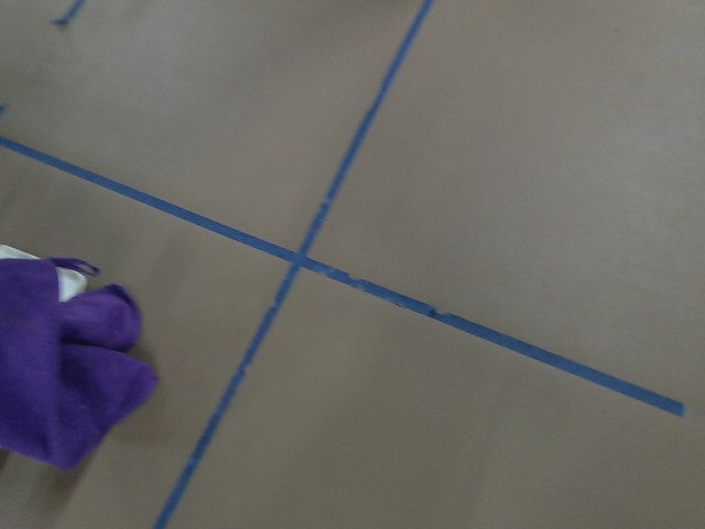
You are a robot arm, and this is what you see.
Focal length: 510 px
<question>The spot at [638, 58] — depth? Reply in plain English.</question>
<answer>From the look of it, the spot at [638, 58] is 0.470 m from the camera.</answer>
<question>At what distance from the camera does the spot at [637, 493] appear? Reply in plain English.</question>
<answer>The spot at [637, 493] sits 0.356 m from the camera.</answer>
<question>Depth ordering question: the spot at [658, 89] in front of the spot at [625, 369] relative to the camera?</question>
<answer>No.</answer>
